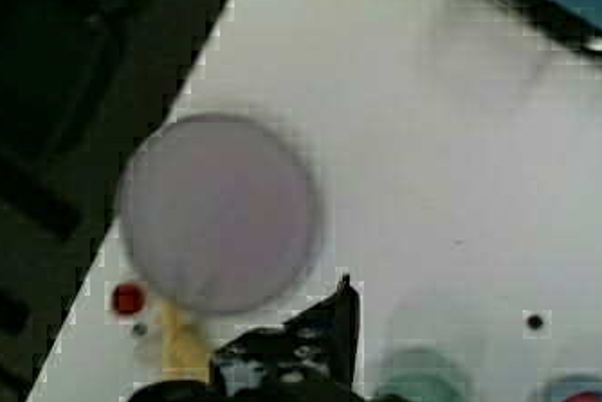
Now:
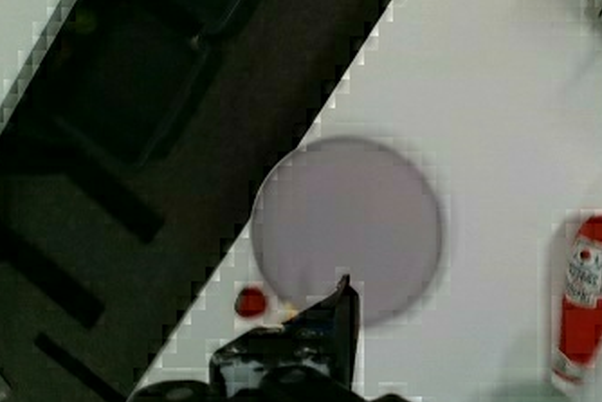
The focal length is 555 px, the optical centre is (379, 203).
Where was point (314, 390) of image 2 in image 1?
on the gripper
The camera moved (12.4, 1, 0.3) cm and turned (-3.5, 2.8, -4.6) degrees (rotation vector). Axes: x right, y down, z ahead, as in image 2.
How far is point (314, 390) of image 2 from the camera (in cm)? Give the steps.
Same point in image 1: it moves with the camera, so can't triangulate
Estimated depth: about 9.7 cm
